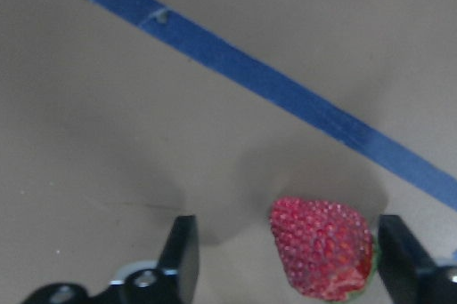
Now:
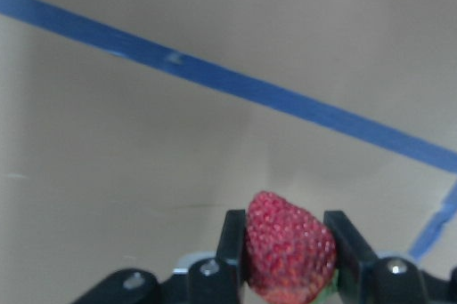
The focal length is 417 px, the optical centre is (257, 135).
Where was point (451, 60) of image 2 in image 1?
out of view
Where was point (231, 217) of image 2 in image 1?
on the gripper
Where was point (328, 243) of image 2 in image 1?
moved
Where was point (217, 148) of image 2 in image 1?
[196, 140]
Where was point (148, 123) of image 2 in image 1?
[112, 92]
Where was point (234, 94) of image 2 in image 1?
[229, 77]
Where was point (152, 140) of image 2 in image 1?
[115, 116]
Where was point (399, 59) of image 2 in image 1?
[447, 71]
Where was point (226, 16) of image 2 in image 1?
out of view
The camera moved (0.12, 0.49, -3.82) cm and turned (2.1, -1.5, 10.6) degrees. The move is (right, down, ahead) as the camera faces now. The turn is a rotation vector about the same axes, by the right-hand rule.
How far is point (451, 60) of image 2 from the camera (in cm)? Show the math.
In image 1: out of view, so can't triangulate
Depth by eye ≈ 16.7 cm
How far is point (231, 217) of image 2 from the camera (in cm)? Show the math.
In image 1: it moves with the camera, so can't triangulate
Depth by eye ≈ 14.7 cm
